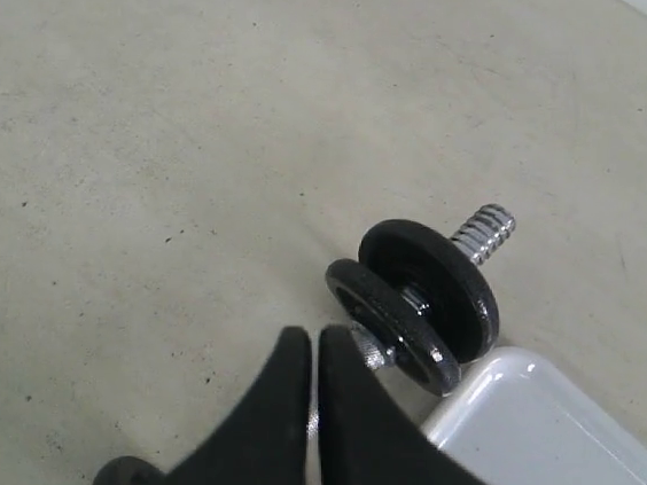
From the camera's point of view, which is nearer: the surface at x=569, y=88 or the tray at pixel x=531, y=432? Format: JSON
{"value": "tray at pixel x=531, y=432"}
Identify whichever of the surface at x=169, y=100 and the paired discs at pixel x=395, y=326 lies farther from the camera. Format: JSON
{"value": "surface at x=169, y=100"}
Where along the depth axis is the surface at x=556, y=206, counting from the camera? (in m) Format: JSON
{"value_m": 0.409}
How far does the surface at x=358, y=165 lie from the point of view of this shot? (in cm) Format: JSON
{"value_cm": 41.3}
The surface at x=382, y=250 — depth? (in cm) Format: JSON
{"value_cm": 32.3}
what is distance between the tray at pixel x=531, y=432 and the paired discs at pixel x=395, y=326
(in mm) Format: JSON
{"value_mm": 132}
